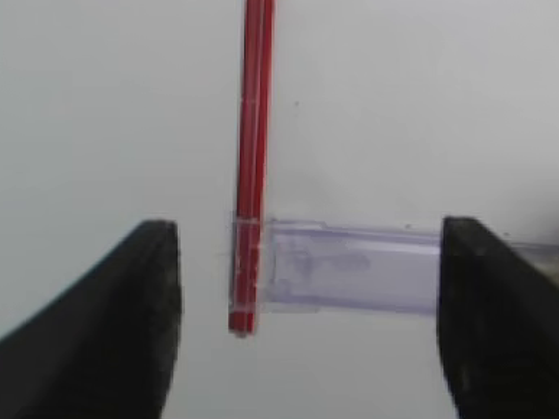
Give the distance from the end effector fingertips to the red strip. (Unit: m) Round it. About 0.17 meters
